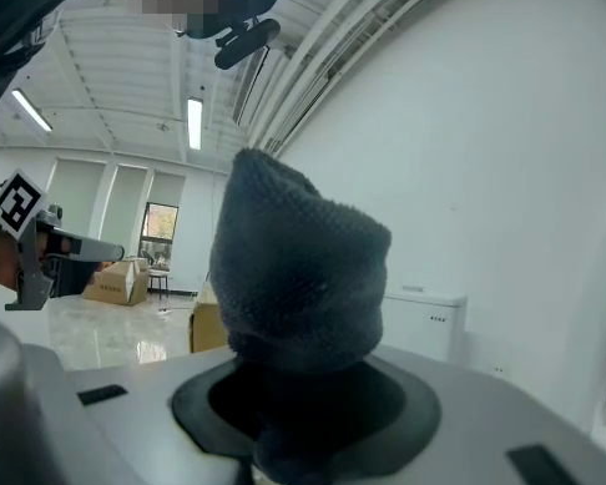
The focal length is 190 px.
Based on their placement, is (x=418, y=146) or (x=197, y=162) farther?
(x=197, y=162)

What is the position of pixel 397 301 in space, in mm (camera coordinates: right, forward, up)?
(314, 571, -195)

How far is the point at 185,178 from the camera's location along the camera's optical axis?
3.575m

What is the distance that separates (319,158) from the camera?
162.2 centimetres

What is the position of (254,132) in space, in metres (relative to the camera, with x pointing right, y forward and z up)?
(-0.651, 2.310, 1.482)

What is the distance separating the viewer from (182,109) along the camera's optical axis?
6.751 ft

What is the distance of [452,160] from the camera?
2.032 ft

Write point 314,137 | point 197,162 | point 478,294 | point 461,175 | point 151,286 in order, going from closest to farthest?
1. point 478,294
2. point 461,175
3. point 314,137
4. point 151,286
5. point 197,162

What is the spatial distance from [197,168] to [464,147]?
4.457 metres

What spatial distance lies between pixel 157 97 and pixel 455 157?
3.394m

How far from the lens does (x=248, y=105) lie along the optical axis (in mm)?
1945

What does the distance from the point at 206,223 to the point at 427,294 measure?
3994 mm

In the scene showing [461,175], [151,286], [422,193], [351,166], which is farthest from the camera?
[151,286]

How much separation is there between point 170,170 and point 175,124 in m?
1.564

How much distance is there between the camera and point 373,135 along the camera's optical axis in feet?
3.458

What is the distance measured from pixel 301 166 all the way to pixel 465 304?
6.267 feet

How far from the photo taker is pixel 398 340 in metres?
0.530

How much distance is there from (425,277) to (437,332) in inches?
11.90

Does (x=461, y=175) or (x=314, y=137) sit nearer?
(x=461, y=175)

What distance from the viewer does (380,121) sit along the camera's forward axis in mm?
1004

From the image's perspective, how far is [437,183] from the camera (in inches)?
26.76

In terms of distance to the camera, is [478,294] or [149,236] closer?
[478,294]

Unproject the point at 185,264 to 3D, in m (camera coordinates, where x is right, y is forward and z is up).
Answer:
(-2.350, 3.405, -0.439)
